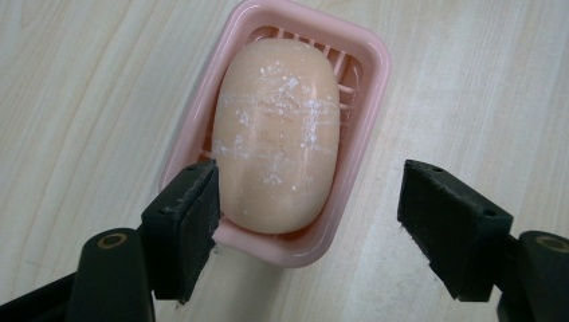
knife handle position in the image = can't see any knife handle
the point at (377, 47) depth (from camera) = 14.5 cm
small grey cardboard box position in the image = not in this picture
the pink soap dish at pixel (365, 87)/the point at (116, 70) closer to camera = the pink soap dish at pixel (365, 87)
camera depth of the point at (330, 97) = 13.2 cm
